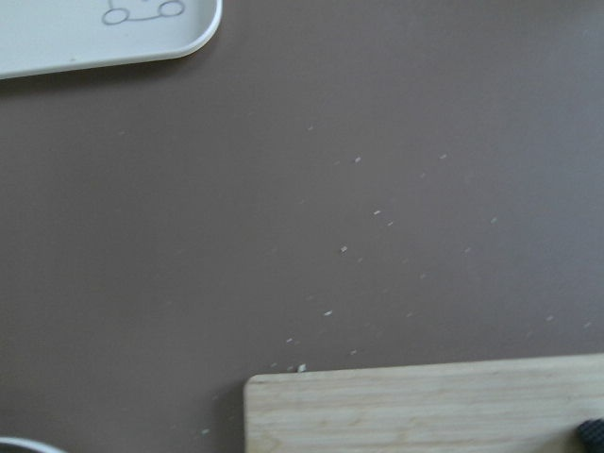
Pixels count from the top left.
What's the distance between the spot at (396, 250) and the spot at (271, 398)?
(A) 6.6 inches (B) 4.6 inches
B
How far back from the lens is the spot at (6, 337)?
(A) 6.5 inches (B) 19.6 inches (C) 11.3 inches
C
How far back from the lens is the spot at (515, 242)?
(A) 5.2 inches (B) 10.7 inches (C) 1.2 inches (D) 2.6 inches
B
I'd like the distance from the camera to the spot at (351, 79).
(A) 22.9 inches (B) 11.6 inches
B
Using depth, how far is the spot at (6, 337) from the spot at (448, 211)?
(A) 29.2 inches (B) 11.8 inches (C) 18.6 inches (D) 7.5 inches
B
